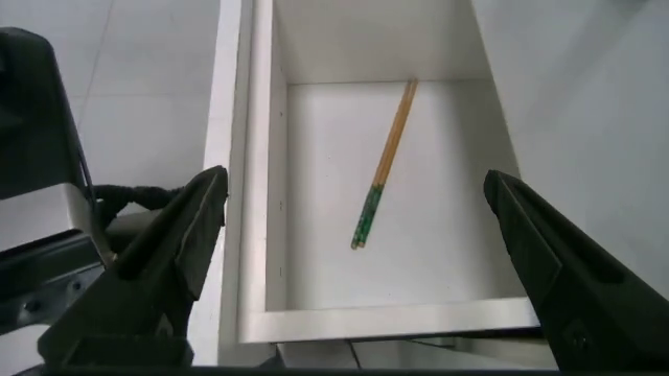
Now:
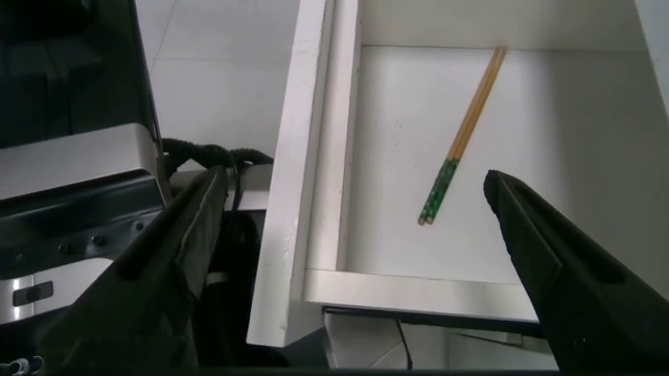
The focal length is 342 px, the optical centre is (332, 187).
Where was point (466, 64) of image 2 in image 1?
[383, 97]
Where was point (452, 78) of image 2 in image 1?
[371, 111]
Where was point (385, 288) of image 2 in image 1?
[314, 321]
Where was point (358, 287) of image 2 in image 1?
[290, 324]
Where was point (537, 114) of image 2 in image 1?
[447, 138]
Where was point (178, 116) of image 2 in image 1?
[112, 155]
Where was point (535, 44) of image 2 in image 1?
[439, 75]
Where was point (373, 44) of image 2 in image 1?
[298, 83]
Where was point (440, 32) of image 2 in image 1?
[357, 70]
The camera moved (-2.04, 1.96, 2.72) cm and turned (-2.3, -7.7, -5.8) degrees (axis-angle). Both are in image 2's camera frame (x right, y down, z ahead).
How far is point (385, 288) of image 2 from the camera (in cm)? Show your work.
Match in image 1: (314, 321)
Lens distortion: small
Corrected for the turn = (314, 321) rotated by (2.3, 7.7, 5.8) degrees = (347, 305)
Shift in x = 347 - 385 = -38 px
Pixels from centre = 347 - 332 = 15 px
Depth = (focal length * move right - pixels from centre * move ahead) / shift = (342 * (-2.04) - 15 * 2.72) / (-38) = (-697.68 - 40.8) / (-38) = -738.48 / (-38) = 19.4 cm
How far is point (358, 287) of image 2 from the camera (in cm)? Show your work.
Match in image 1: (290, 324)
Lens distortion: small
Corrected for the turn = (290, 324) rotated by (2.3, 7.7, 5.8) degrees = (324, 305)
Shift in x = 324 - 358 = -34 px
Pixels from centre = 324 - 332 = -8 px
Depth = (focal length * move right - pixels from centre * move ahead) / shift = (342 * (-2.04) - (-8) * 2.72) / (-34) = (-697.68 - (-21.76)) / (-34) = -675.92 / (-34) = 19.9 cm
